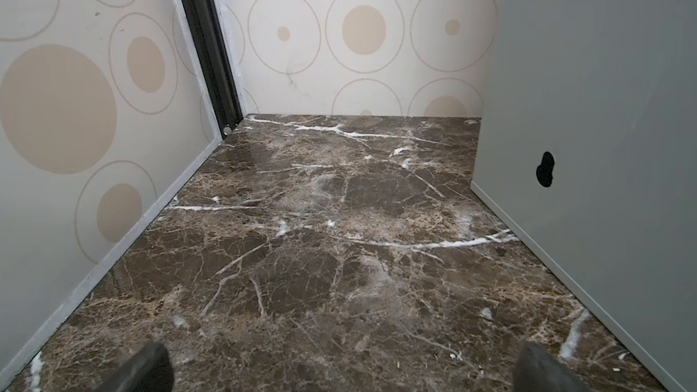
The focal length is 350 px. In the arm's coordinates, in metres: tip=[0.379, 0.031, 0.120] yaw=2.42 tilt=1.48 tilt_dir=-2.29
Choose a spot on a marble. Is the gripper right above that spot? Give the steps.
Marble: at (341, 297)
Where the gripper would land: below the picture
Gap right in the picture ≈ -0.006 m
Gap up in the picture ≈ 0.109 m
Picture right, in the arm's axes = (cos(yaw), sin(yaw)) = (cos(2.42), sin(2.42)) = (-0.751, 0.661)
Picture up, in the arm's axes = (-sin(yaw), cos(yaw)) = (-0.661, -0.751)
Move = gap right · picture right + gap up · picture up = -0.006 · (-0.751, 0.661) + 0.109 · (-0.661, -0.751) = (-0.068, -0.086) m
New position = tip + move = (0.379, 0.031) + (-0.068, -0.086) = (0.311, -0.055) m
Distance to move = √((-0.068)² + (-0.086)²) = 0.110 m
Lined up (within 0.02 m)? 0.110 ≥ 0.02, so no
